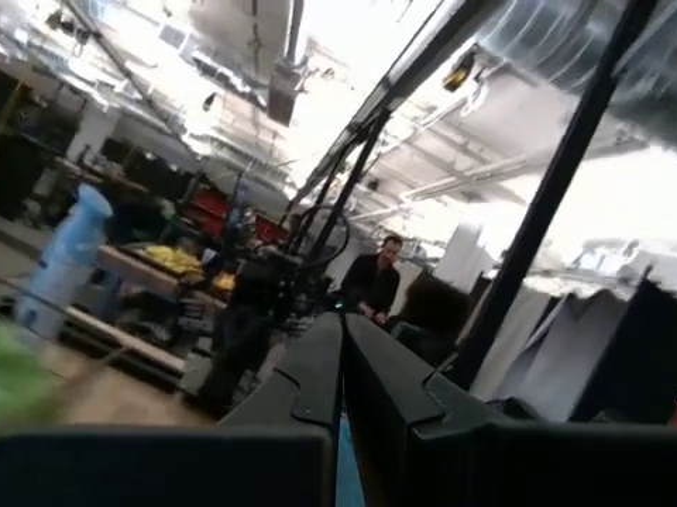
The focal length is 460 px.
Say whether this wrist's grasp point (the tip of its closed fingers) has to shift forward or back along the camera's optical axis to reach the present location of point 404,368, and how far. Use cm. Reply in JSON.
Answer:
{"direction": "back", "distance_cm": 3.3}

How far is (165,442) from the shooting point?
34mm

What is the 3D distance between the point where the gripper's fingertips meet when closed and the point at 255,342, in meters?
0.49

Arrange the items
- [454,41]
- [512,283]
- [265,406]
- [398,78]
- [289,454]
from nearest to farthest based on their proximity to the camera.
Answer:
1. [289,454]
2. [265,406]
3. [512,283]
4. [454,41]
5. [398,78]

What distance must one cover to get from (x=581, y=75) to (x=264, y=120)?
3882 mm

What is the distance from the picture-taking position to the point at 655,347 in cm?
220.1

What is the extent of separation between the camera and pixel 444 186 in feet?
18.23

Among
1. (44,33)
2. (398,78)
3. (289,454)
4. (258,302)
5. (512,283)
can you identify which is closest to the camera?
(289,454)

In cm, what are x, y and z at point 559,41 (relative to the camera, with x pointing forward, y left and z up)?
(215.4, -100.0, 96.7)

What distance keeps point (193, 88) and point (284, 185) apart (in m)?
1.57

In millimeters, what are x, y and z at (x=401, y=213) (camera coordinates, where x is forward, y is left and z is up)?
(5712, -759, 493)

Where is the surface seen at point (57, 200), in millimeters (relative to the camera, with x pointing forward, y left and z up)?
(4943, 3204, 603)

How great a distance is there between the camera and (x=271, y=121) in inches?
216.40

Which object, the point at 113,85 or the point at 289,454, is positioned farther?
the point at 113,85

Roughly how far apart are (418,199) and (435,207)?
0.23 m

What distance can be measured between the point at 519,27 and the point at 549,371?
6.647 ft

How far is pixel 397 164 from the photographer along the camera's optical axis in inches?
222.28

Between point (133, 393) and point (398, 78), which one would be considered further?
point (398, 78)

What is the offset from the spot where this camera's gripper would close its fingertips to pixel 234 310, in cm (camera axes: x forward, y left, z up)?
(48.0, 13.8, -5.5)

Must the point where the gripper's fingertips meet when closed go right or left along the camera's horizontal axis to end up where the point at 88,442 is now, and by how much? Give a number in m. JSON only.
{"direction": "left", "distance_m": 0.021}

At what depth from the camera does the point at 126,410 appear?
597mm

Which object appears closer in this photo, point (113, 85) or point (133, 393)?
point (133, 393)

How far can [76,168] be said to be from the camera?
16.434 feet

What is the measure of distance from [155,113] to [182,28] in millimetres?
998

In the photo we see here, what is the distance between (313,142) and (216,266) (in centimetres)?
402.4

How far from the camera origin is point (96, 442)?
0.03m

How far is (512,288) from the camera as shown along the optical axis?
2.634 feet
